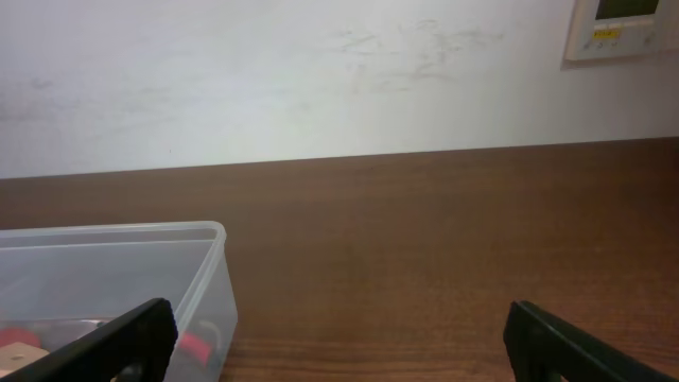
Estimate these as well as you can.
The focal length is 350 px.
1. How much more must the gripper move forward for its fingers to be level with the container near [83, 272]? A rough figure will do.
7 in
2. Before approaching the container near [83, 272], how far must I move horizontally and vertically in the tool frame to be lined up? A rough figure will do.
Left by 9 in / down by 5 in
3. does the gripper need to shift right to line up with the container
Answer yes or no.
No
